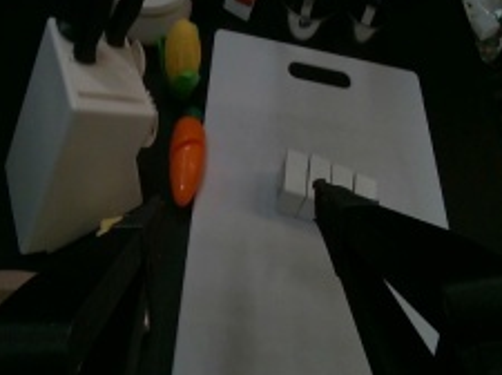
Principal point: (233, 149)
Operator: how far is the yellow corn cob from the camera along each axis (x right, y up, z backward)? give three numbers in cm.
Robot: (-5.0, 8.2, -35.7)
